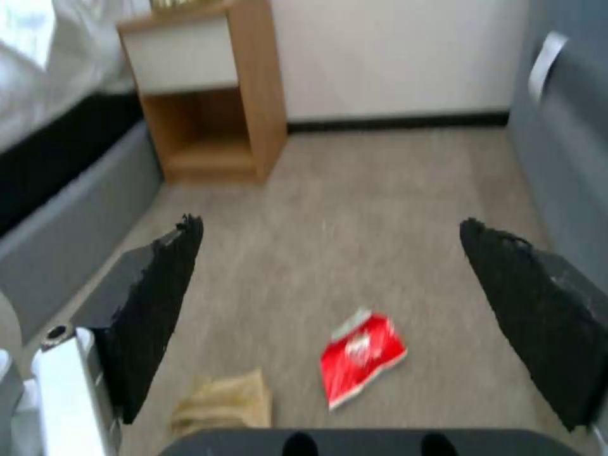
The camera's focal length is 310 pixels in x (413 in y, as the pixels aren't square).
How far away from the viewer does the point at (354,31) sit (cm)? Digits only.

107.1

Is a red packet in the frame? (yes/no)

yes

